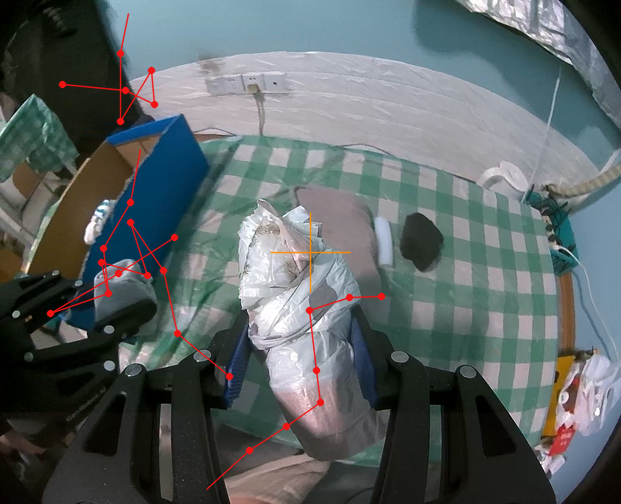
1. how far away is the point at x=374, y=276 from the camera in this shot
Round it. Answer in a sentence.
The point at x=374, y=276 appears at a camera distance of 9 inches.
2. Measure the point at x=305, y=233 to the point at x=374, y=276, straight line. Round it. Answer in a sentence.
The straight-line distance between the point at x=305, y=233 and the point at x=374, y=276 is 6 inches.
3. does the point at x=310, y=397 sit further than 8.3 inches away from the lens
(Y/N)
N
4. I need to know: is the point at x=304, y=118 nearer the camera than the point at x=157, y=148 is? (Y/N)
N
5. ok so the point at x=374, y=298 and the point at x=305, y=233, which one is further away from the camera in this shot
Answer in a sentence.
Looking at the point at x=374, y=298 and the point at x=305, y=233, the one further back is the point at x=374, y=298.
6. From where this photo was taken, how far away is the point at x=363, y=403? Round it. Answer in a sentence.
Along the camera's viewing axis, the point at x=363, y=403 is 4 inches out.
